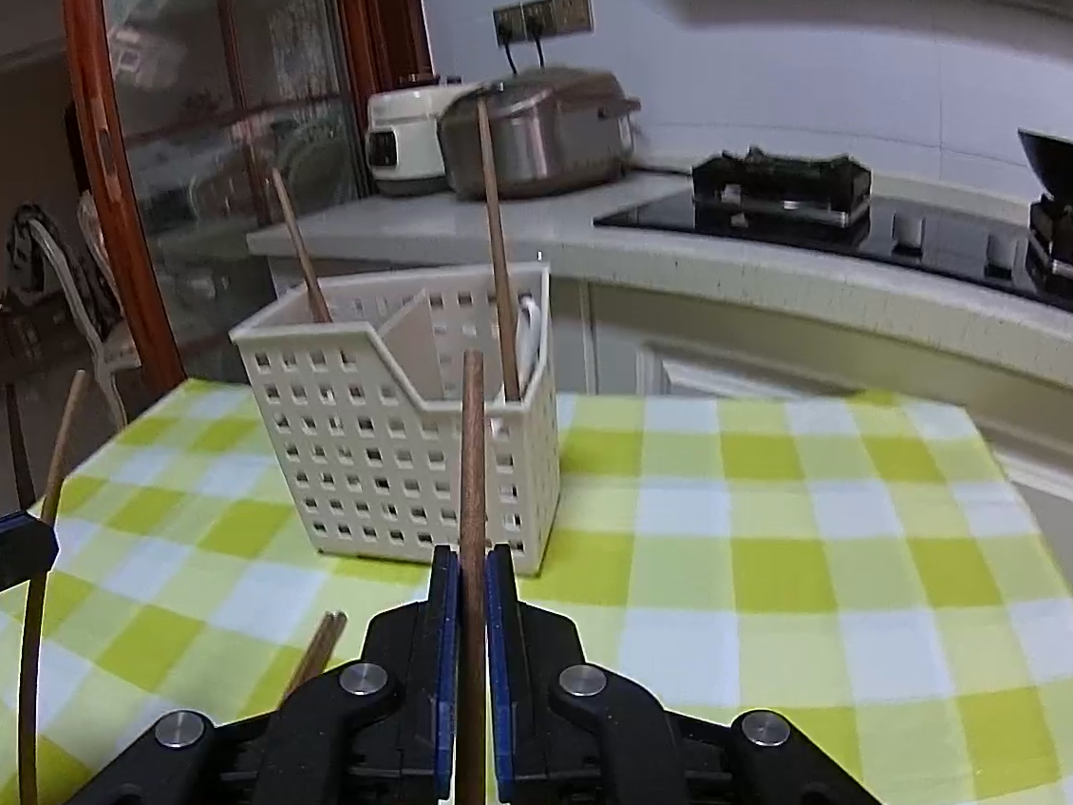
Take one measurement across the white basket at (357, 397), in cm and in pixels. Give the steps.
Physical size: about 16.3 cm
Edges: (388, 273), (404, 559)
Size in the image = sqrt((404 - 388)^2 + (559 - 273)^2) = 286 px
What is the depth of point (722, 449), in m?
0.388
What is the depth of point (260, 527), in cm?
38.2
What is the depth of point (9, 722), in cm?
23.1
